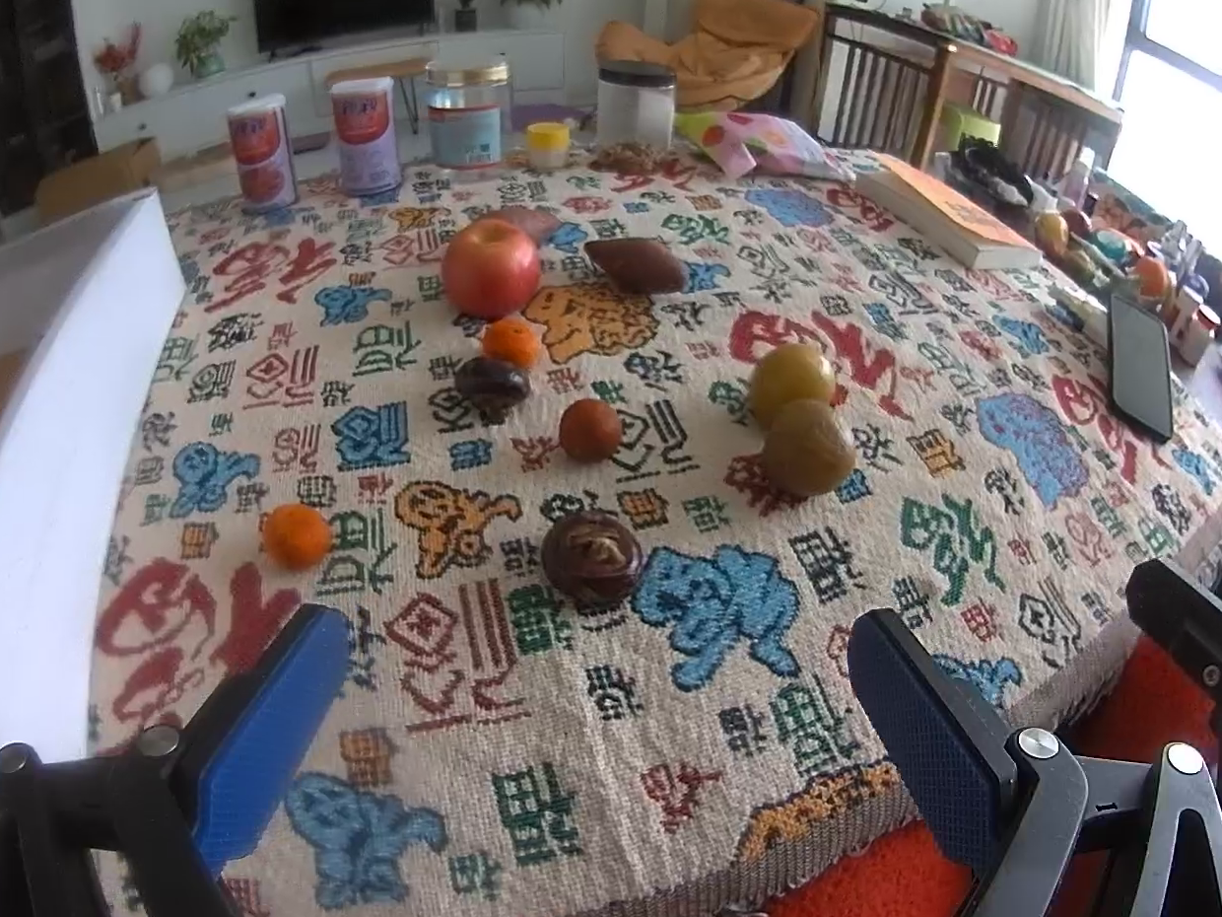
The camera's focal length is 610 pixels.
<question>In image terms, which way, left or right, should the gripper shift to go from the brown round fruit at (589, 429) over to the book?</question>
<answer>Right.</answer>
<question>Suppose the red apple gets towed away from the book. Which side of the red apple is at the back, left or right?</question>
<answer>Right.</answer>
